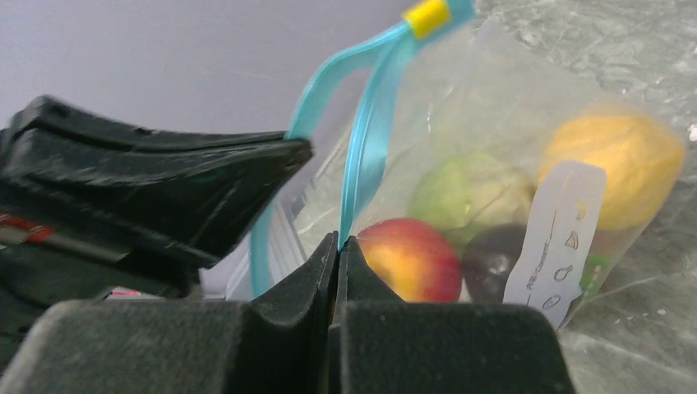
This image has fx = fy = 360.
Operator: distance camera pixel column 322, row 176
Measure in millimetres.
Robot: 611
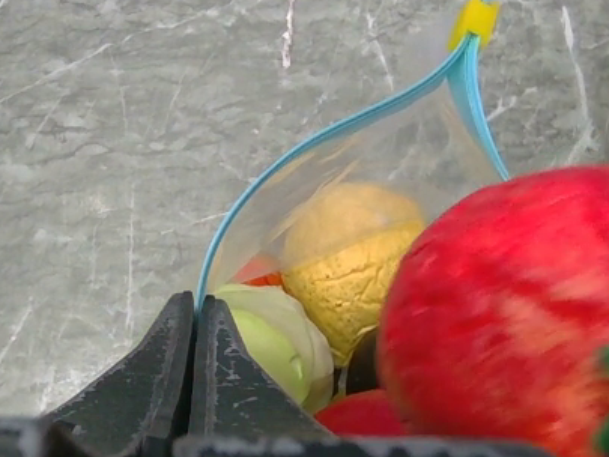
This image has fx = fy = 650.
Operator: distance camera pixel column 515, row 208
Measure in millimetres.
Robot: 102
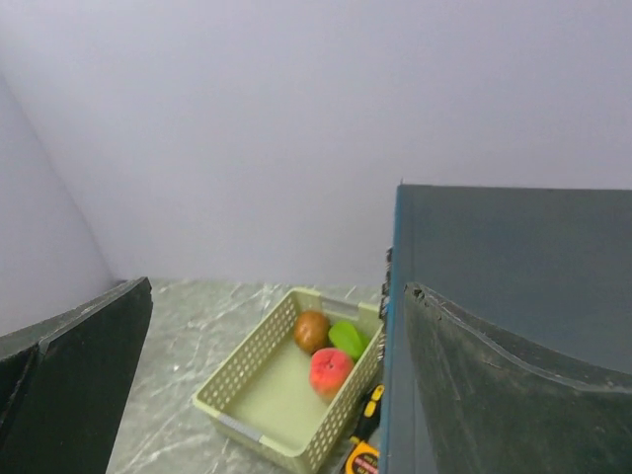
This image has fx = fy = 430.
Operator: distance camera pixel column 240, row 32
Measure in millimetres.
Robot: 705
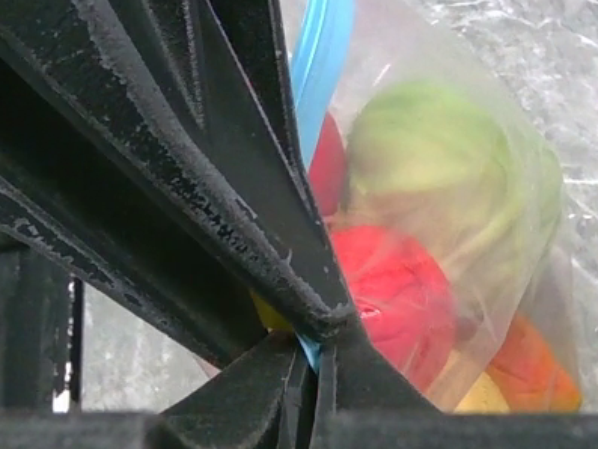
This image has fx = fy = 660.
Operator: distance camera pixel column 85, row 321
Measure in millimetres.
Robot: 410
